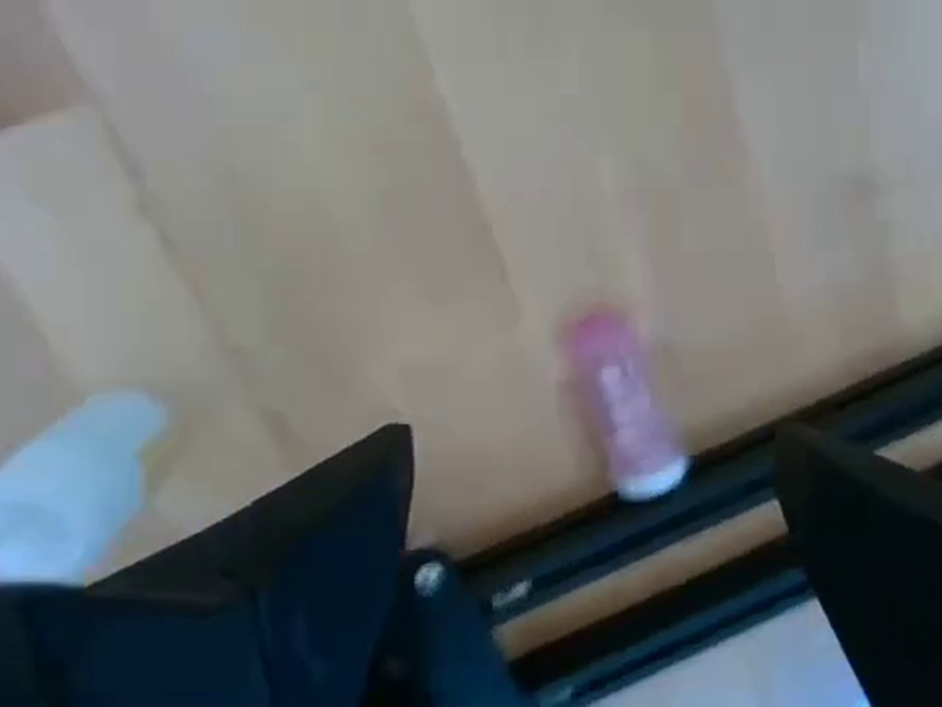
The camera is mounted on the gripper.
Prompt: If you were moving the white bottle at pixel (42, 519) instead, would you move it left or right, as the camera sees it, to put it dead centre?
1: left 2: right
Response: 2

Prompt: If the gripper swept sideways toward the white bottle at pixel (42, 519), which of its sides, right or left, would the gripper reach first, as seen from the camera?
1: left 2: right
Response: 2

